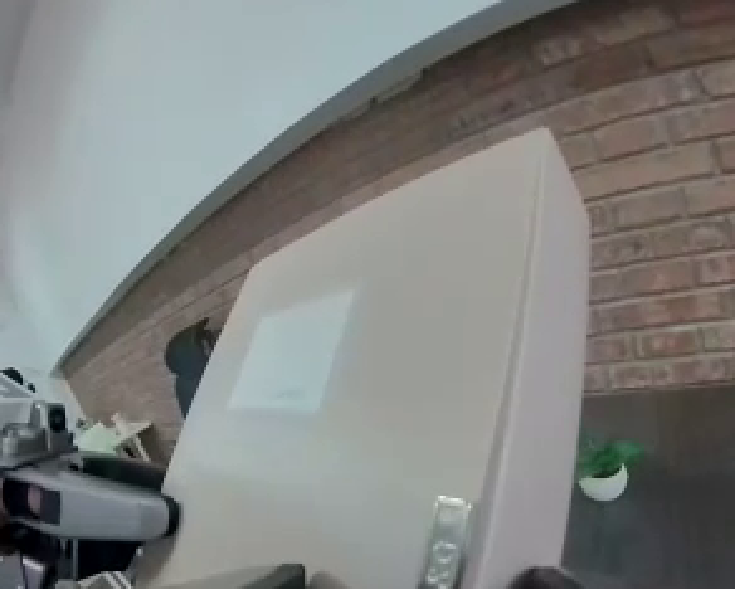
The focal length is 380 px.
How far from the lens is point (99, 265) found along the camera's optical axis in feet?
5.051

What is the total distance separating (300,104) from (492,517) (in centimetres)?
78.5

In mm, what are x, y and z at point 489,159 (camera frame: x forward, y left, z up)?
(136, -43, 51)

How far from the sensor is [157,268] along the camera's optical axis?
151.0 centimetres

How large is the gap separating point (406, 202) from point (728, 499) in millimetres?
501

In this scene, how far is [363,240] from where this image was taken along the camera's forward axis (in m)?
0.153

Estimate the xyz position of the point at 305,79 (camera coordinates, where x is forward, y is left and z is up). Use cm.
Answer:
(69.7, 11.8, 40.5)

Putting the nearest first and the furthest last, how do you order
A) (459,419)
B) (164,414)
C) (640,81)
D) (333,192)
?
(459,419)
(640,81)
(333,192)
(164,414)

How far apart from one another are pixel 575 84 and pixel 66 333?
3.040m

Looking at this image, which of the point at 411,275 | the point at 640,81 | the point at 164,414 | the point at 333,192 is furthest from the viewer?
the point at 164,414

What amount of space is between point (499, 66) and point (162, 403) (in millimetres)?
2143

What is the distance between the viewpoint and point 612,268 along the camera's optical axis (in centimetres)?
59.3

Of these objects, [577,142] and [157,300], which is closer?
[577,142]

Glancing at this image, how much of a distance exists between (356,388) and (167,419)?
2.277m

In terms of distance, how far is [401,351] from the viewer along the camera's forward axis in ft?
0.369

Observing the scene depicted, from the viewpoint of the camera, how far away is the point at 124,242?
132.1 cm

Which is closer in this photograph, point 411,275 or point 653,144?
point 411,275

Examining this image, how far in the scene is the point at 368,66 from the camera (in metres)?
0.622

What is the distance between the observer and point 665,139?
1.637ft

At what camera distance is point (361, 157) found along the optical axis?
0.840 m

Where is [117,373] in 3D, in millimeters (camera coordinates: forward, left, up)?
(2271, 1668, -450)

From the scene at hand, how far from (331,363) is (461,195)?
0.244ft

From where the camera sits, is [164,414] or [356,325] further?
[164,414]
